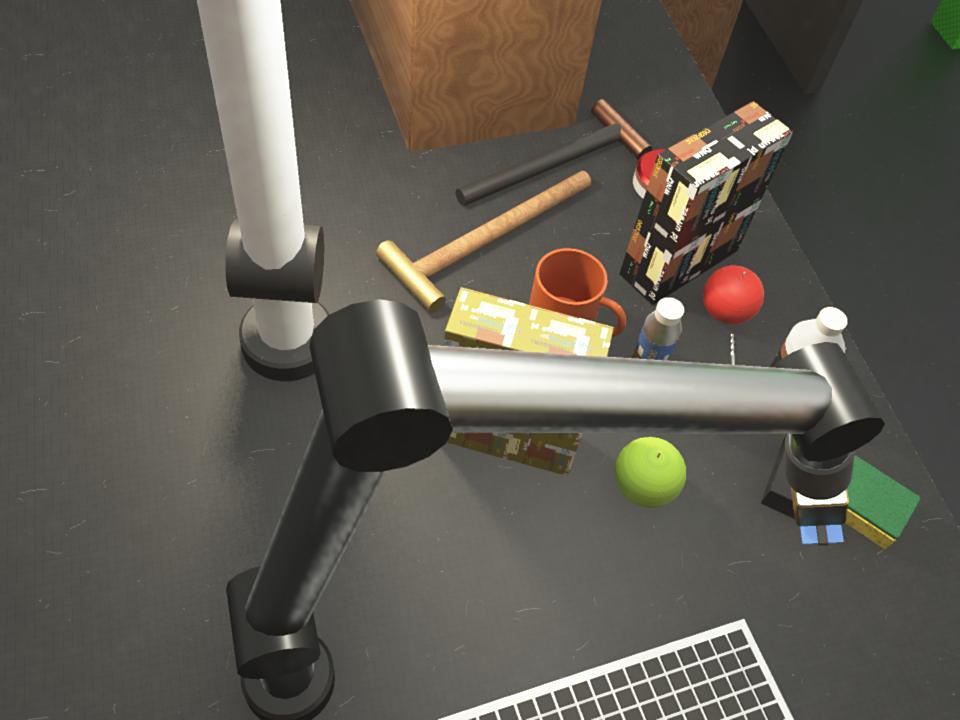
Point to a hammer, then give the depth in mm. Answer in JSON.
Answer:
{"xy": [560, 155], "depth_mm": 1322}

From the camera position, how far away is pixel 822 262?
8.322 feet

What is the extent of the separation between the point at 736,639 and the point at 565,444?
260 mm

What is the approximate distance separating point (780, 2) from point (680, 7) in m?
0.603

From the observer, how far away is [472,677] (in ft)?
3.059

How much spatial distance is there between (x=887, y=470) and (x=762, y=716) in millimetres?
349

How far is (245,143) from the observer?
0.825 meters

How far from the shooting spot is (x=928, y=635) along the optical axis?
996 millimetres

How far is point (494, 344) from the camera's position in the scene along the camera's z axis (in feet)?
2.959

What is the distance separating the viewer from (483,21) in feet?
3.905

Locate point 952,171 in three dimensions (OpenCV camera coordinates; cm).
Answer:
(137.9, -55.0, 278.3)

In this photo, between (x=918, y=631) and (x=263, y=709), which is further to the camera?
(x=918, y=631)

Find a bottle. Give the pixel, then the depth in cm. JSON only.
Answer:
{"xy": [660, 331], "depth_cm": 108.6}

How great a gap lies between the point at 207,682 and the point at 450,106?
0.784m

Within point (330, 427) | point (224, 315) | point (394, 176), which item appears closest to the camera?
point (330, 427)

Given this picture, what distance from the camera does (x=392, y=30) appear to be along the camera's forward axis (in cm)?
127.3

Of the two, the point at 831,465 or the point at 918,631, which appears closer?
the point at 831,465

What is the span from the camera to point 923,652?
3.233 feet

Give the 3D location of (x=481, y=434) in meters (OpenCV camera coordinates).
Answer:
(0.002, 0.081, 1.041)
